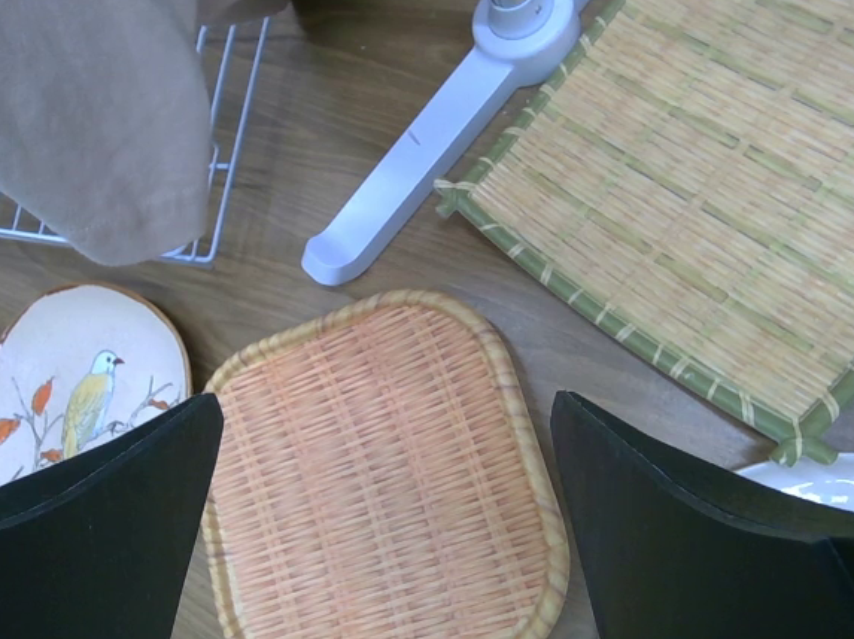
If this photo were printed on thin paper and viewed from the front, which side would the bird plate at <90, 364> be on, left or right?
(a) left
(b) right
a
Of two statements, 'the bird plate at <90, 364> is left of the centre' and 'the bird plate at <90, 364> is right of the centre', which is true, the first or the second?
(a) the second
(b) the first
b
